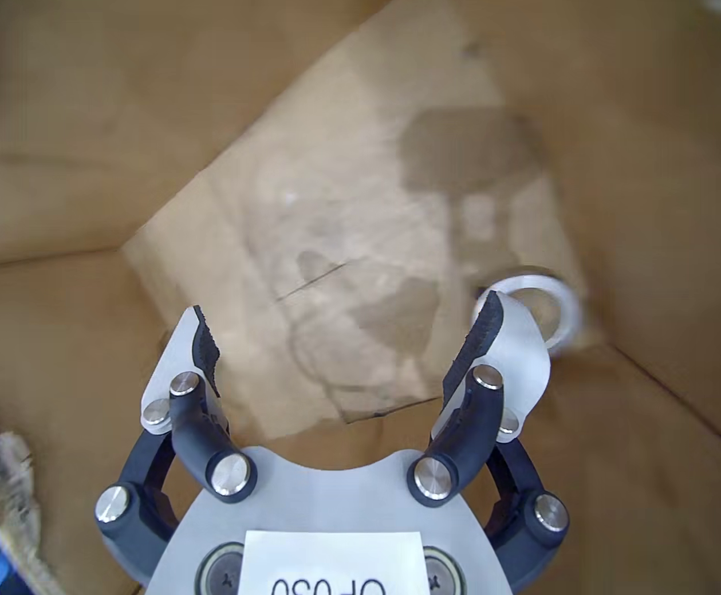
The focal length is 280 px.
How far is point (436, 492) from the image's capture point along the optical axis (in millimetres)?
69

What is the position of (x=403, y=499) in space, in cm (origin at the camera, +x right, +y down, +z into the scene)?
(1.1, 5.3, 7.1)

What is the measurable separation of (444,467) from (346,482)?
0.086 ft

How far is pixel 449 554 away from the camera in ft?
0.22

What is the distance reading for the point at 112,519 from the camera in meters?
0.06

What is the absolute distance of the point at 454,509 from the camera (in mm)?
71

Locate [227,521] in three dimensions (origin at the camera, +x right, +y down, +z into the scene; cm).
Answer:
(-3.4, 5.7, 6.6)

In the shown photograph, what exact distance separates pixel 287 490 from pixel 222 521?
0.02m

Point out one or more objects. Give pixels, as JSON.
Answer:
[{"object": "cardboard box", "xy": [336, 184]}]

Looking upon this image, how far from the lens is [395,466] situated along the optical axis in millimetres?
75

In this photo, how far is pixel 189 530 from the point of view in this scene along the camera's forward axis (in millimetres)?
64

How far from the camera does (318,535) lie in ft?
0.22

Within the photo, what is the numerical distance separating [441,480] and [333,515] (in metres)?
0.03

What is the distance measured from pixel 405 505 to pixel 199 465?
0.179 ft

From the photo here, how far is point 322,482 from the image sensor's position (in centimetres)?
7.2
